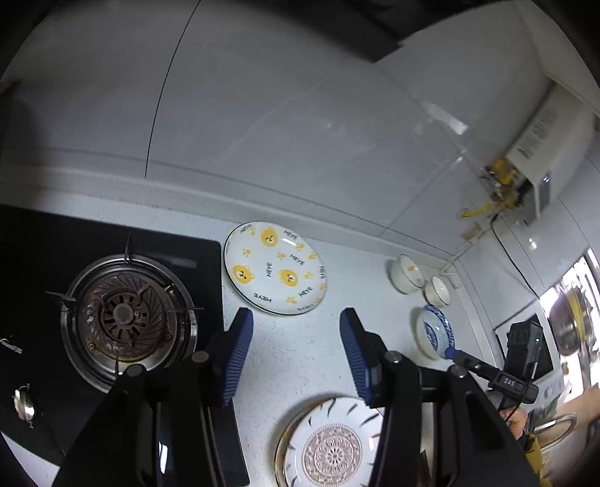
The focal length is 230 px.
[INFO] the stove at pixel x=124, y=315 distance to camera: 196mm
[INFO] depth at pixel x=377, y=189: 439mm
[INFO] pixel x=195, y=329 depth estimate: 248mm
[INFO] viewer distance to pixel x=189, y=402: 61mm
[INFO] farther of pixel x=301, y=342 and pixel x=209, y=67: pixel x=301, y=342
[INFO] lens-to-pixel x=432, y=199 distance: 493mm
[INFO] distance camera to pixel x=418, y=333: 452mm
